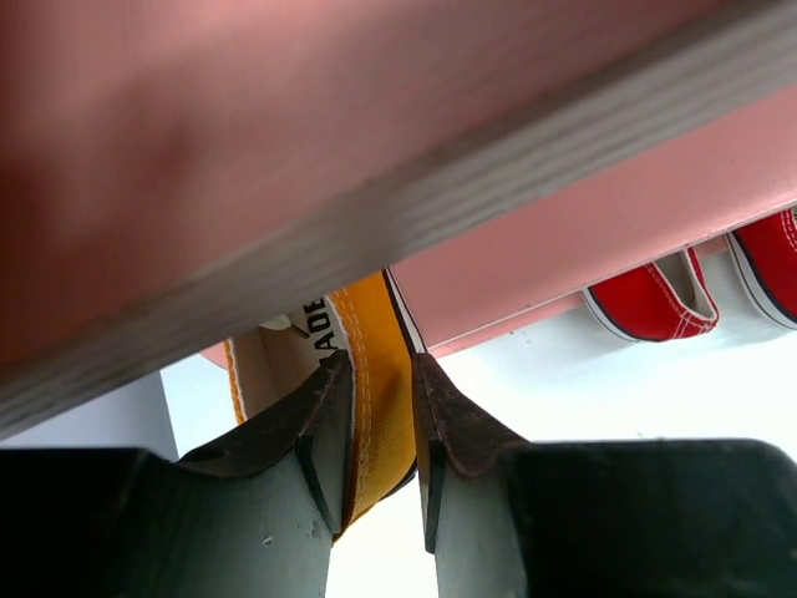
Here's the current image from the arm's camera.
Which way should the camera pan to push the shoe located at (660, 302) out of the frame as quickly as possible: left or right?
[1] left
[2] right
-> 1
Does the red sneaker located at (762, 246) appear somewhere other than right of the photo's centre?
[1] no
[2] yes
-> 1
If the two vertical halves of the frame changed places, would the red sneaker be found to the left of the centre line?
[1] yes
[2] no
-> 1
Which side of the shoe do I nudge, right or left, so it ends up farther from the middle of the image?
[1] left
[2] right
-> 1
